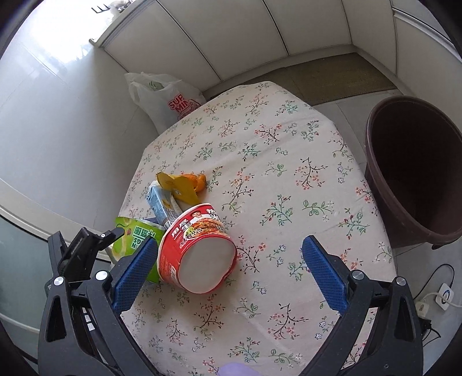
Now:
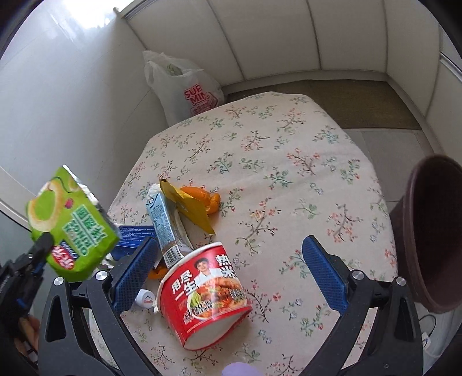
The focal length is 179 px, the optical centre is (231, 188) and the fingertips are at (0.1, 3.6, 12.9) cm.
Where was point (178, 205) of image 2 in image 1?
[173, 192]
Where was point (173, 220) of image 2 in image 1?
[169, 204]
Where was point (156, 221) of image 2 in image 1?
[154, 208]
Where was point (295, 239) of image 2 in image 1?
[269, 194]
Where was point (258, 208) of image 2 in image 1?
[236, 177]
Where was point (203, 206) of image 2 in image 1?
[192, 186]
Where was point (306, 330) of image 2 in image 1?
[296, 274]
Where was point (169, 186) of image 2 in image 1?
[163, 175]
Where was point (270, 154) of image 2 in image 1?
[241, 134]
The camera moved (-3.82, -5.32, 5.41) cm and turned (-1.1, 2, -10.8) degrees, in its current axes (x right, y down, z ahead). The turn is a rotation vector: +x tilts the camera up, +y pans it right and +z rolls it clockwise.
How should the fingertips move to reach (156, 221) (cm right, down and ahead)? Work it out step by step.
In image 1: (154, 208)
Lens distortion: too large to triangulate
Depth by eye ≈ 24.5 cm
Right of the camera ≈ -11.0 cm
Down from the camera ≈ 4.9 cm
Offset = (right, down, depth) - fingertips = (-11.0, 4.9, 24.5) - (0.1, 3.6, 12.9) = (-11.1, 1.3, 11.6) cm
Would the fingertips close on that exact spot? no
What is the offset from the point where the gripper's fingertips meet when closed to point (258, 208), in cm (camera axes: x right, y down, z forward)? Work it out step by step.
In image 1: (236, 177)
Lens distortion: small
Corrected for the turn = (236, 177) rotated by (1.1, -2, 10.8) degrees = (232, 174)
Shift in y = 174 - 208 = -34 px
Pixels from centre = 174 - 188 = -14 px
Depth = (focal length × move down - pixels from centre × move ahead) / shift = (179 × (-5.32) - (-14) × 5.41) / (-34) = (-952.28 - (-75.74)) / (-34) = -876.54 / (-34) = 25.8 cm
Right of the camera = (x - centre x) × depth / focal length = (258 - 231) × 25.8 / 179 = 3.9 cm
Down from the camera = (y - centre y) × depth / focal length = (208 - 188) × 25.8 / 179 = 2.9 cm
Offset = (right, down, depth) - fingertips = (3.9, 2.9, 25.8) - (0.1, 3.6, 12.9) = (3.8, -0.7, 12.9) cm
Would the fingertips close on that exact spot? no
